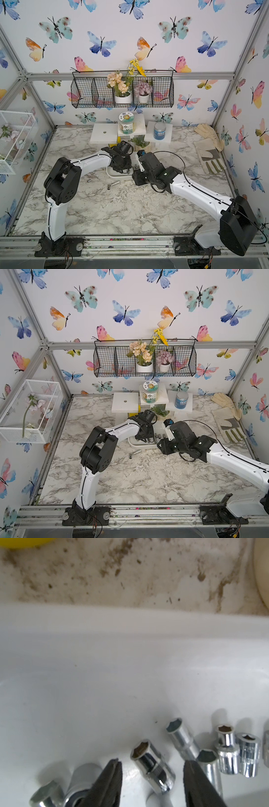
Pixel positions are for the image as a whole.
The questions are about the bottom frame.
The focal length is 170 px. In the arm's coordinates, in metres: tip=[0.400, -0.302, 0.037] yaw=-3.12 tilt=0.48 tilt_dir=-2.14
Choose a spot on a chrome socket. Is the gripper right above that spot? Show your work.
Chrome socket: pixel (152, 767)
Where the gripper would land: (148, 759)
Error right in the image ≈ 0.002 m
Error up in the image ≈ -0.005 m
Image right, in the arm's axes = (cos(yaw), sin(yaw)) = (cos(-3.12), sin(-3.12)) = (-1.000, -0.022)
Image up, in the arm's axes = (-sin(yaw), cos(yaw)) = (0.022, -1.000)
Move = error right × image right + error up × image up = 0.002 × (-1.000, -0.022) + (-0.005) × (0.022, -1.000) = (-0.002, 0.005) m
Target = tip + move = (0.400, -0.302) + (-0.002, 0.005) = (0.398, -0.297) m
Length of the move = √((-0.002)² + 0.005²) = 0.005 m
Lined up (within 0.02 m)? 0.005 < 0.02, so yes
